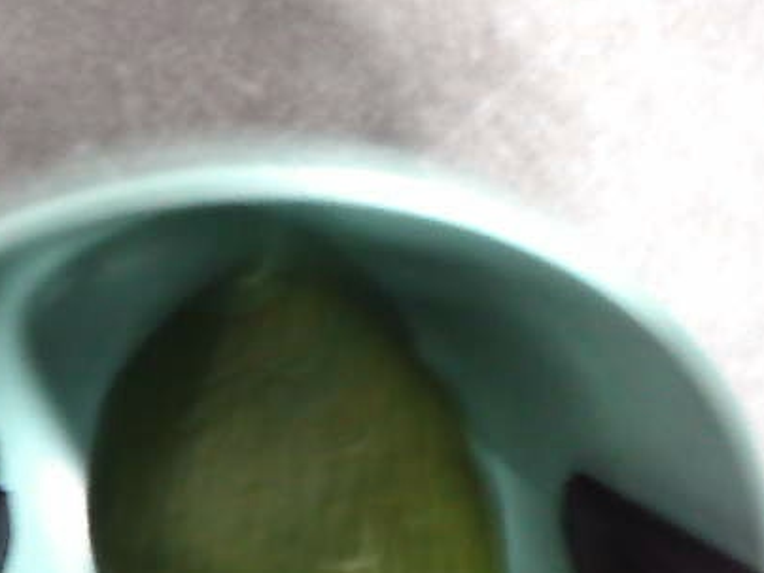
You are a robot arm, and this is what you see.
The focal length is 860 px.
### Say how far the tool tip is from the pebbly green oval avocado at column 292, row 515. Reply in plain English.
Straight-line range from the fingertips to the pebbly green oval avocado at column 292, row 515: 33 millimetres.

